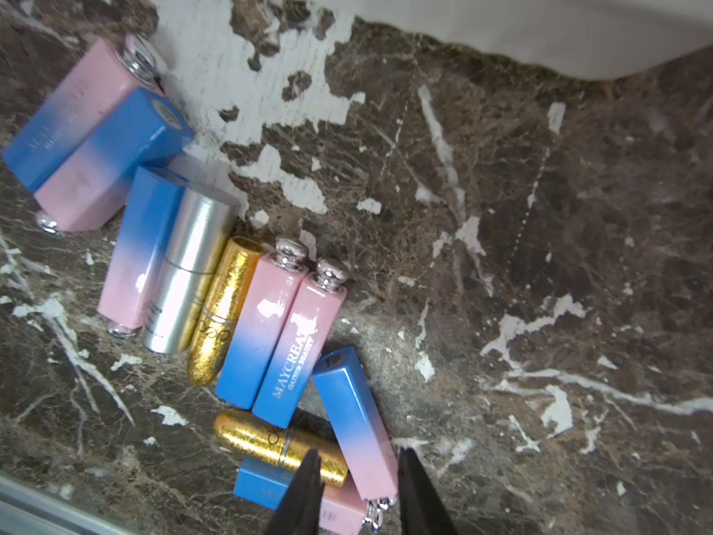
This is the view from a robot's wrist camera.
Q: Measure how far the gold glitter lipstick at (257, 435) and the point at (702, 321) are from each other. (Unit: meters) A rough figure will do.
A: About 0.22 meters, straight-line.
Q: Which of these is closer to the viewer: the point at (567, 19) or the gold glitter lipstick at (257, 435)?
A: Should be the point at (567, 19).
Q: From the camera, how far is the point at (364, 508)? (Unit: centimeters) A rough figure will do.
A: It's 16 centimeters away.
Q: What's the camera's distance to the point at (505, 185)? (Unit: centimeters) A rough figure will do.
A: 13 centimeters.
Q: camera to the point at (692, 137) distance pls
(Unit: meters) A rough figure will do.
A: The depth is 0.12 meters.
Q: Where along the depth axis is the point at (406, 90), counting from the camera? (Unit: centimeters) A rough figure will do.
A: 13 centimeters, roughly.
